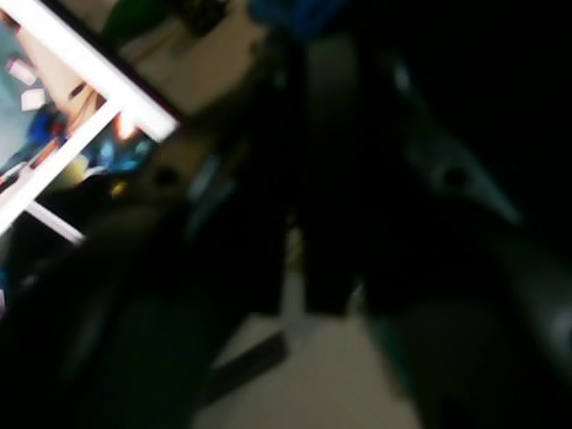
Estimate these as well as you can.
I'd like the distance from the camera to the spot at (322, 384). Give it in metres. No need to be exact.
0.65 metres.
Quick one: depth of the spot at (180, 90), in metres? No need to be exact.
1.15 metres.
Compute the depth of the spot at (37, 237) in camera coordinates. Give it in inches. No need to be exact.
24 inches.
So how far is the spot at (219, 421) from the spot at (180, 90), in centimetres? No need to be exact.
62 centimetres.
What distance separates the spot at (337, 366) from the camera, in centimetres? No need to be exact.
65 centimetres.
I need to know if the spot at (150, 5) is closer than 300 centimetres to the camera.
Yes.
